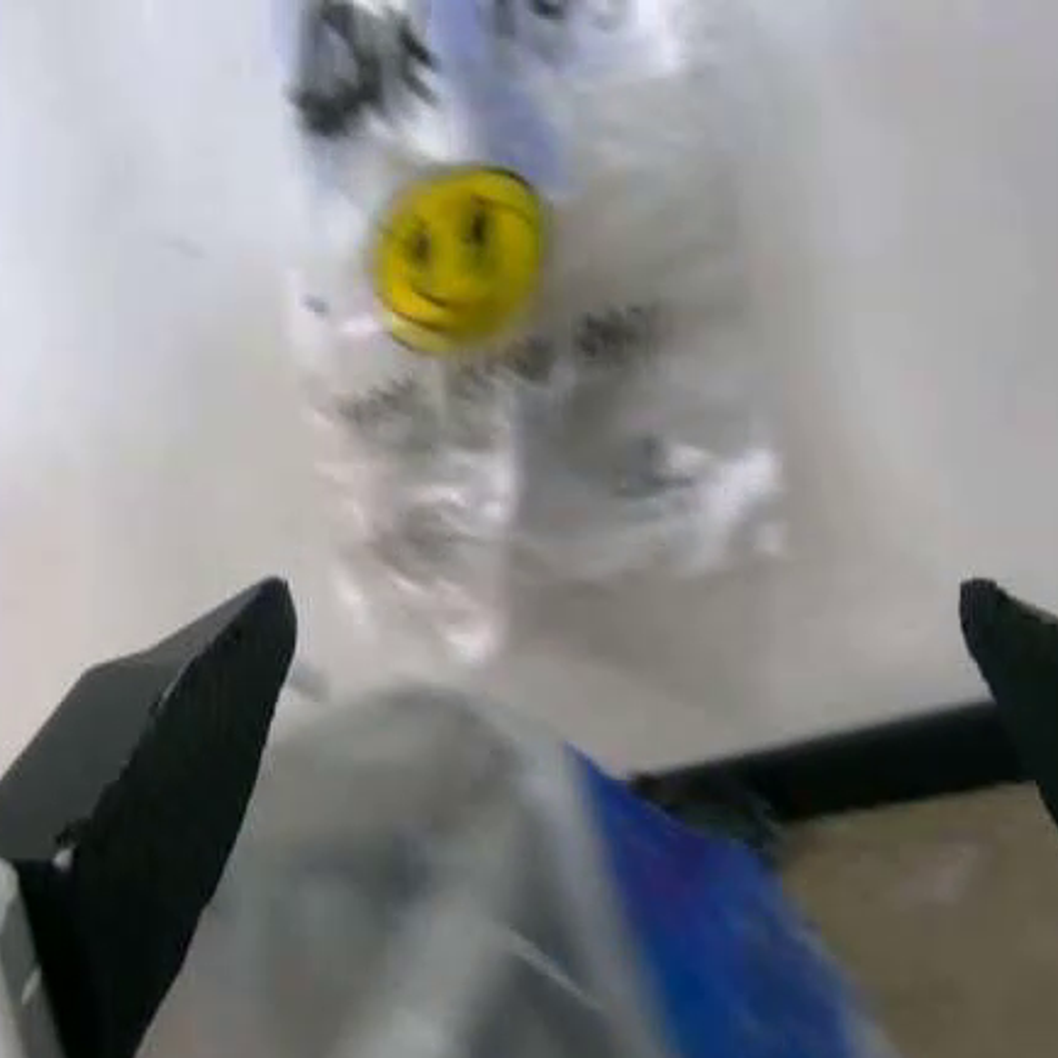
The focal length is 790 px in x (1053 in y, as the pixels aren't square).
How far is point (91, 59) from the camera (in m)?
0.53
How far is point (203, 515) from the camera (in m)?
0.65
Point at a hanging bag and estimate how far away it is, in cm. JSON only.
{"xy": [476, 318], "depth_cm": 45.1}
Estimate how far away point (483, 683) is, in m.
0.62
